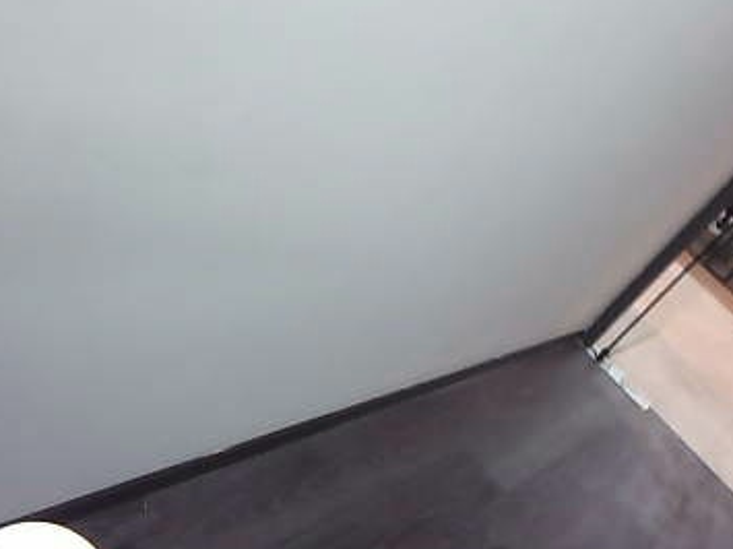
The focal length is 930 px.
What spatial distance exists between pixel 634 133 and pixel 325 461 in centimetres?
94.0

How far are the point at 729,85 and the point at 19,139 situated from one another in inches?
66.08

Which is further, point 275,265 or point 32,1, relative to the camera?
point 275,265

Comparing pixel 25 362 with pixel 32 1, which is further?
pixel 25 362

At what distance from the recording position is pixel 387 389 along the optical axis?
2219mm

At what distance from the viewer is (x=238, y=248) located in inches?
47.43

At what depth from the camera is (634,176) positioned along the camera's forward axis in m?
2.115

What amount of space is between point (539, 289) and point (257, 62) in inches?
61.94

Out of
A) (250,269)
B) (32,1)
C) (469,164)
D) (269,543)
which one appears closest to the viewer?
(32,1)

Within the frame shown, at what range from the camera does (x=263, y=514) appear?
1.791m

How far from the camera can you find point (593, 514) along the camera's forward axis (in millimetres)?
2565

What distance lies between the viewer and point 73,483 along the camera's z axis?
1443mm

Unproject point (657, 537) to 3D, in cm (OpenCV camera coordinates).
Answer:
(82.4, 74.2, 269.1)

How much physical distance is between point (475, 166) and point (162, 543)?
809 mm

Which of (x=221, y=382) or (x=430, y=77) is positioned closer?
(x=430, y=77)

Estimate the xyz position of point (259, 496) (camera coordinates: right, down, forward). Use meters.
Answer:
(-0.202, 0.418, 1.821)

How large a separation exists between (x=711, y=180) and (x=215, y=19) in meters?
2.176

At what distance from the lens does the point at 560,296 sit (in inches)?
102.80

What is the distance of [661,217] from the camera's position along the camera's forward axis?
2626 millimetres

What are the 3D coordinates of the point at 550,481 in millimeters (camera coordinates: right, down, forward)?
(494, 555, 2550)

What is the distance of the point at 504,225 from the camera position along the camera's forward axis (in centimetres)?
180.2

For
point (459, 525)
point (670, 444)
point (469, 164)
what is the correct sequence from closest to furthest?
point (469, 164), point (459, 525), point (670, 444)

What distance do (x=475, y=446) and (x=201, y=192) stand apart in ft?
5.177
